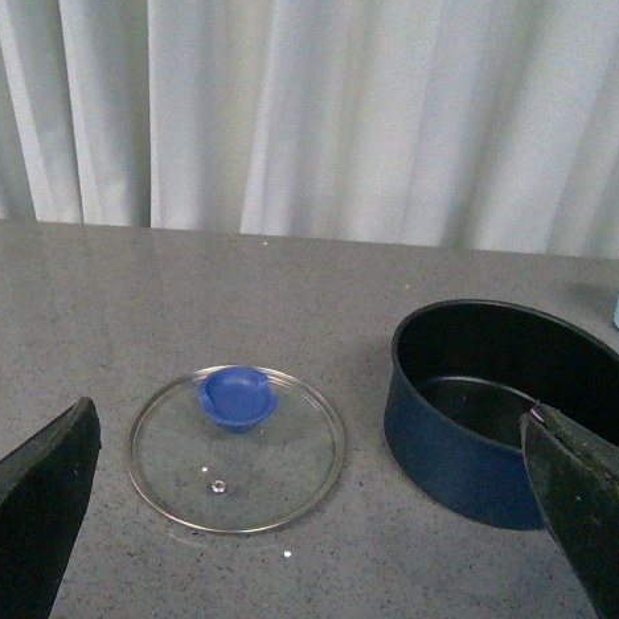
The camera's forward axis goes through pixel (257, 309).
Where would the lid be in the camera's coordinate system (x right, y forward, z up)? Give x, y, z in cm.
(-1.6, 41.2, -10.9)
